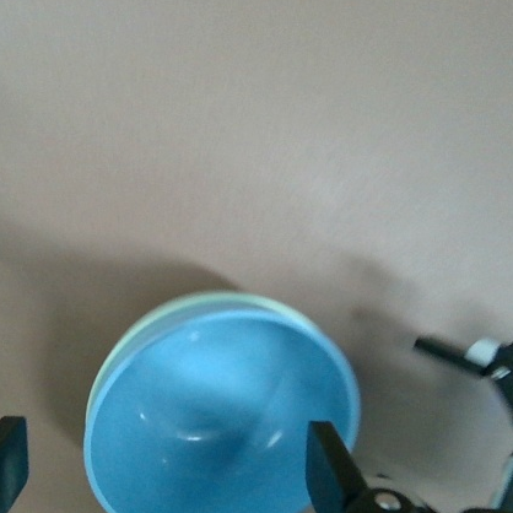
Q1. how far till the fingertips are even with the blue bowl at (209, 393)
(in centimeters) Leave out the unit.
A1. 12

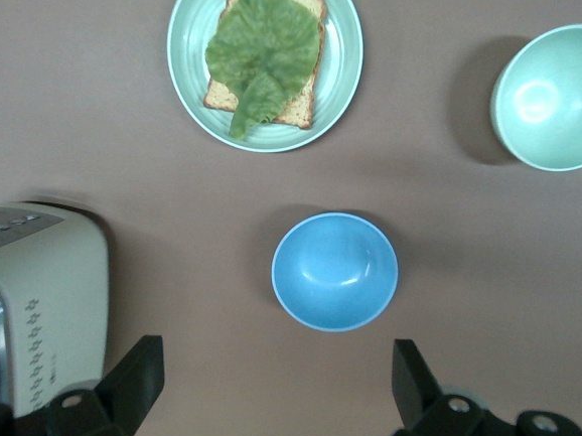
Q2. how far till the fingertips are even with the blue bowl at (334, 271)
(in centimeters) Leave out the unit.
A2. 30

